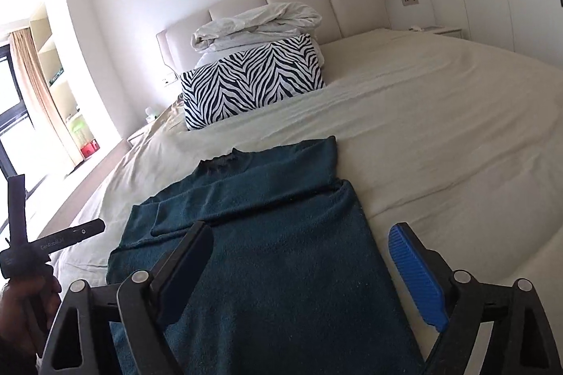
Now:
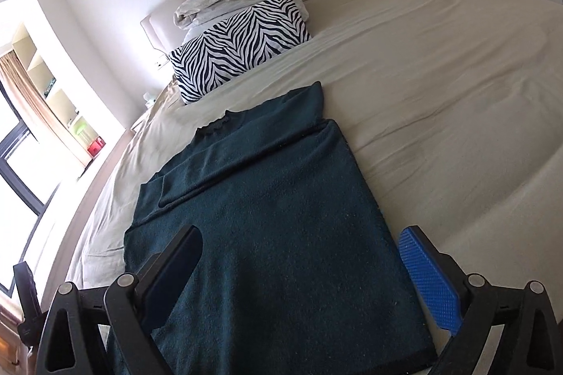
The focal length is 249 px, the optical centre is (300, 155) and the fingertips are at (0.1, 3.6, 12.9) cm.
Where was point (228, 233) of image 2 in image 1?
[228, 282]
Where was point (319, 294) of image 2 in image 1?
[323, 357]
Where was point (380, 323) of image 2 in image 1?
out of view
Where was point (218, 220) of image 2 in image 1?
[216, 265]
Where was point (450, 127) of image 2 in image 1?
[465, 202]
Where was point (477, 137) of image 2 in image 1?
[489, 214]
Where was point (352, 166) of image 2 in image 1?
[366, 234]
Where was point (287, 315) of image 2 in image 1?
[288, 374]
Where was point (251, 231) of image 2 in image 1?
[253, 284]
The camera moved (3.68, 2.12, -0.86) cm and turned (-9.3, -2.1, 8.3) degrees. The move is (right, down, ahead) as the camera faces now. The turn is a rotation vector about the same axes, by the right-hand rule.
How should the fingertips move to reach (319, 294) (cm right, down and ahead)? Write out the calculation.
Same point in image 1: (323, 357)
Lens distortion: too large to triangulate
Estimated depth ~ 20.6 cm
Right of the camera ~ 1.8 cm
Down from the camera ~ 13.1 cm
Offset = (right, down, depth) - fingertips = (1.8, 13.1, 20.6) - (0.1, 3.6, 12.9) = (1.7, 9.5, 7.7) cm
If I closed now, would that point be between the fingertips? no
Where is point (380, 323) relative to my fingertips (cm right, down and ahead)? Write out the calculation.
Same point in image 1: out of view, so can't triangulate
Estimated depth ~ 16.1 cm
Right of the camera ~ 6.6 cm
Down from the camera ~ 13.8 cm
Offset = (right, down, depth) - fingertips = (6.6, 13.8, 16.1) - (0.1, 3.6, 12.9) = (6.5, 10.2, 3.2) cm
If I closed now, would that point be between the fingertips? no
